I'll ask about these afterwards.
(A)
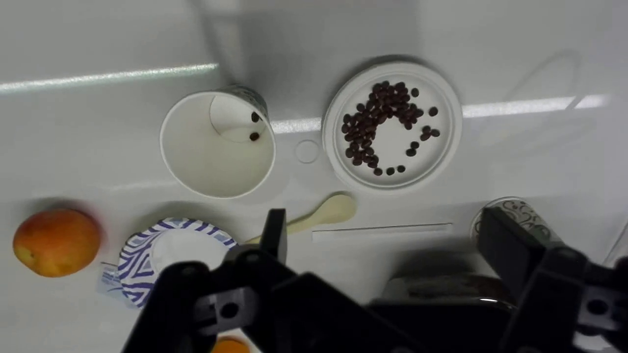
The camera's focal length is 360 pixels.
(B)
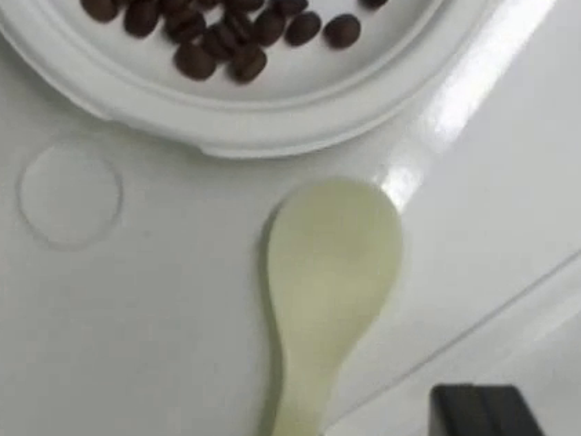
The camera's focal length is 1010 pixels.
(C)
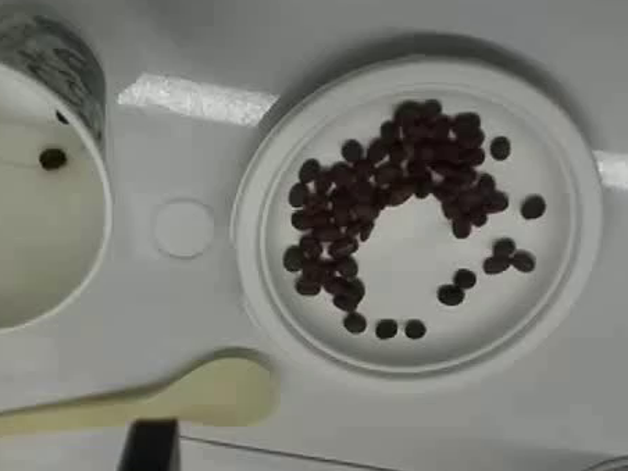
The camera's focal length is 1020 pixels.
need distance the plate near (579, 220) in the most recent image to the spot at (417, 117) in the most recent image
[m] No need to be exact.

0.08 metres

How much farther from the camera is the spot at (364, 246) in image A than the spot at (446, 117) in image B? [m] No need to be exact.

0.17 metres

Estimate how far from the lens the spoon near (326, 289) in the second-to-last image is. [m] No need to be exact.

0.27 metres

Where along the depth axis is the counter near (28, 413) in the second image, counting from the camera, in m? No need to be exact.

0.26 metres

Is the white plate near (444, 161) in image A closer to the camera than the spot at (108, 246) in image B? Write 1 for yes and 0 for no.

0

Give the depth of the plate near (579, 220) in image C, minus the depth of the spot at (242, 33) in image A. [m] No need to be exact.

0.08 metres

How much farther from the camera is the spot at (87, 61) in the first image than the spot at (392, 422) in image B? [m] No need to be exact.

0.08 metres

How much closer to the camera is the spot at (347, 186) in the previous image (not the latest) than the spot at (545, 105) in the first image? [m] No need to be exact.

0.11 metres

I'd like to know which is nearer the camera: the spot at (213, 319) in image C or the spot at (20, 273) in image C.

The spot at (20, 273) in image C

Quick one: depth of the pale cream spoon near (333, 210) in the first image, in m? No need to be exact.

0.43 metres

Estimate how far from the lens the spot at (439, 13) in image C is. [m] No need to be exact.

0.39 metres

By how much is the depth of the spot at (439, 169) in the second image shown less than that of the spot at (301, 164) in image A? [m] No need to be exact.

0.12 metres

